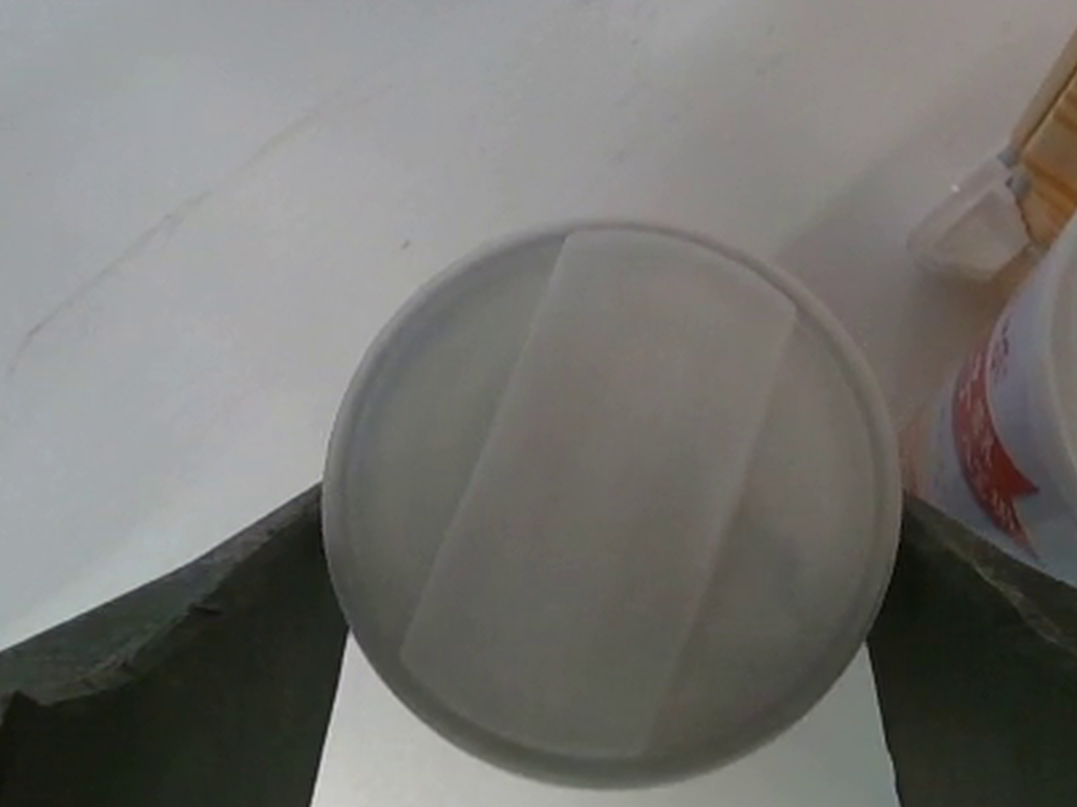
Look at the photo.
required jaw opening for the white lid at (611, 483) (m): 0.065
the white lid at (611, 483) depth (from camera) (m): 0.116
